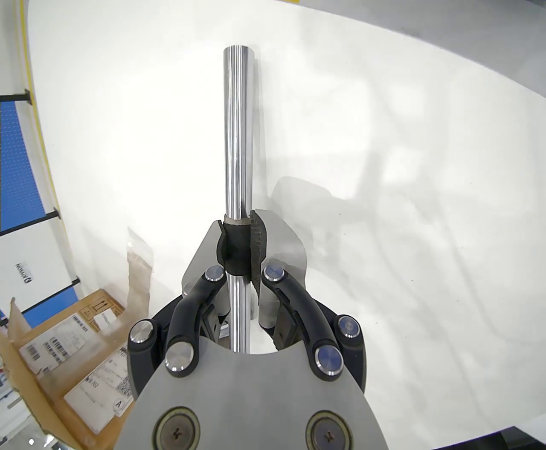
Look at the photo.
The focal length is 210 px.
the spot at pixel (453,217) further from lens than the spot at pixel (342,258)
no
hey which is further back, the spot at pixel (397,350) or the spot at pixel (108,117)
Out of the spot at pixel (397,350) and the spot at pixel (108,117), the one further from the camera is the spot at pixel (108,117).
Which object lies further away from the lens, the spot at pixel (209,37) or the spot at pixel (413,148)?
Measured from the camera, the farther of the spot at pixel (209,37) and the spot at pixel (413,148) is the spot at pixel (209,37).
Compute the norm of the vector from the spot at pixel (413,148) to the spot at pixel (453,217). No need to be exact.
Between the spot at pixel (413,148) and the spot at pixel (453,217), the distance is 4 cm.
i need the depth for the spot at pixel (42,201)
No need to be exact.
The estimated depth of the spot at pixel (42,201) from the camera is 235 cm.
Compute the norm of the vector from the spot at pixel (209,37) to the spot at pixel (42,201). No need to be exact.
The distance of the spot at pixel (209,37) from the spot at pixel (42,201) is about 343 cm.
